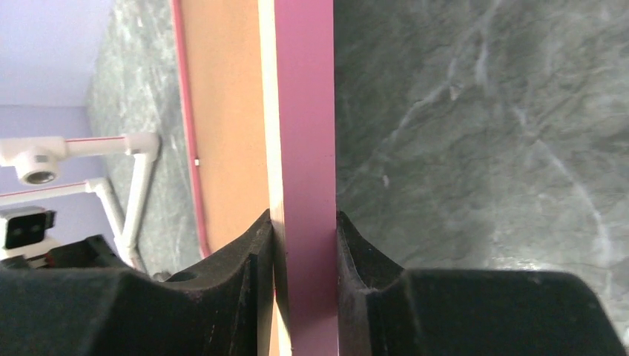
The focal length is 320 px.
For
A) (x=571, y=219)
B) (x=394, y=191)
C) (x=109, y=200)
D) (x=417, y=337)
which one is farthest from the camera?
(x=109, y=200)

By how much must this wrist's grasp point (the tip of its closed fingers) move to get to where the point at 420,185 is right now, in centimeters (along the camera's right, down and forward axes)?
(7.0, -1.3, 5.9)

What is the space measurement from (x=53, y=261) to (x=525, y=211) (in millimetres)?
487

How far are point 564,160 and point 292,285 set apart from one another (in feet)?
0.460

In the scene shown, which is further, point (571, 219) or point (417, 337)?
point (571, 219)

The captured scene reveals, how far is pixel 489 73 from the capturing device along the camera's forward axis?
0.168m

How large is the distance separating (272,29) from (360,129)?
0.135 metres

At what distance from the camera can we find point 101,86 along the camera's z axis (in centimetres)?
70.1

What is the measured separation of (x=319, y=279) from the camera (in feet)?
0.387

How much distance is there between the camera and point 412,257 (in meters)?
0.222

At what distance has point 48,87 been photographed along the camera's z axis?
29.33 inches

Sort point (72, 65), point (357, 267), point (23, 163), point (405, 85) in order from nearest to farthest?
point (357, 267), point (405, 85), point (23, 163), point (72, 65)

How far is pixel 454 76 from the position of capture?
18.1cm

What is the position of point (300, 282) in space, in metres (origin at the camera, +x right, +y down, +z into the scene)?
(-0.007, 0.038, 0.115)

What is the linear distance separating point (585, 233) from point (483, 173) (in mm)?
53

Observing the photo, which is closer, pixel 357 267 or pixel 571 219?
pixel 357 267

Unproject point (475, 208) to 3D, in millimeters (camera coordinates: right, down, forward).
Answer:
(90, 19, 186)

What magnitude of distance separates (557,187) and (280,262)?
0.139 metres

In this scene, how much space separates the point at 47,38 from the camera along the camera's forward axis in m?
0.596

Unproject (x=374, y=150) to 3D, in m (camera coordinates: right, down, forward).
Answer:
(0.038, -0.018, 0.228)

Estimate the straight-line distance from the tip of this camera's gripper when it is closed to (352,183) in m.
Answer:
0.104

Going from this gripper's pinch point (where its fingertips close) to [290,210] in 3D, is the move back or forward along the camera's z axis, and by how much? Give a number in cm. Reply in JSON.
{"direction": "back", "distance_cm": 3.7}

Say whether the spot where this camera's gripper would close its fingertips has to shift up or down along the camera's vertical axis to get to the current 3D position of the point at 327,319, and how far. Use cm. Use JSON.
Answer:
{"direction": "down", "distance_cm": 3.5}

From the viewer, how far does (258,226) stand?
118 millimetres

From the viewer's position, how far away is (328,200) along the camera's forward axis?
0.117 m

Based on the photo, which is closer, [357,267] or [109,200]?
[357,267]

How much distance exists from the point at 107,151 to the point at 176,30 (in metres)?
0.207
